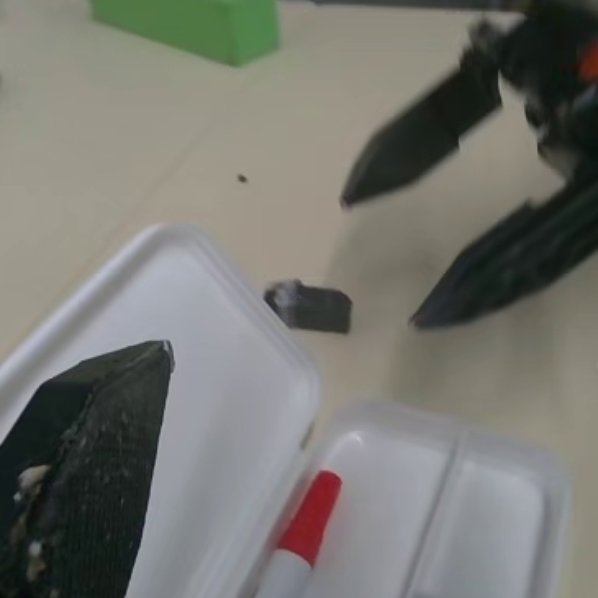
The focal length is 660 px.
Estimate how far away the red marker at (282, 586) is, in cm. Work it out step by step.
Physical size ≈ 1.2 cm
Edges: (263, 577), (298, 594)
Size in pixels = √((298 - 263)² + (594 - 577)²) = 39 px
Distance from the camera = focal length · physical size / size in pixels = 660 · 1.2 / 39 = 20.3 cm
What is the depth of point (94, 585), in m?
0.070
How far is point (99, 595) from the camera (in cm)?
7.2
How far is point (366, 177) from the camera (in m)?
0.253
